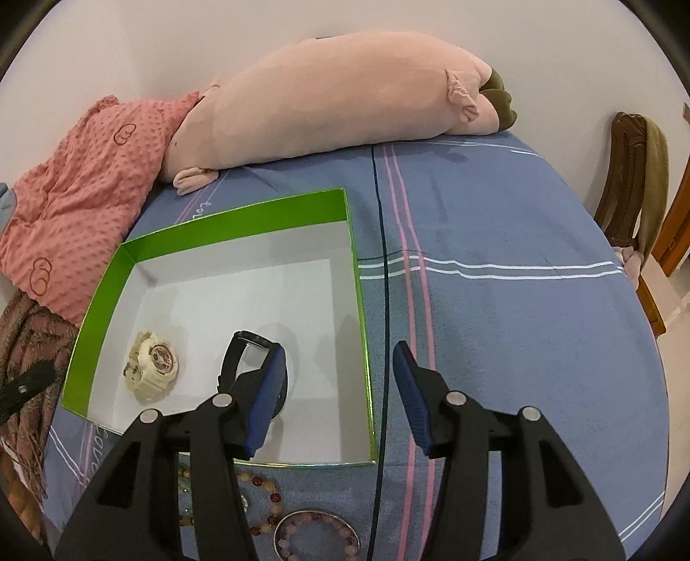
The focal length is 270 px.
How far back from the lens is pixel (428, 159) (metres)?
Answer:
0.37
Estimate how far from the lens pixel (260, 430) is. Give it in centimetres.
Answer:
8
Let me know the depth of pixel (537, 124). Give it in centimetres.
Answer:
49
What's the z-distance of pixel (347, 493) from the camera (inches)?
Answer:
5
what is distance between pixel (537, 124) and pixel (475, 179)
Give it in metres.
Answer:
0.50
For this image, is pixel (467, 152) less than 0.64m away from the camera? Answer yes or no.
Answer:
yes
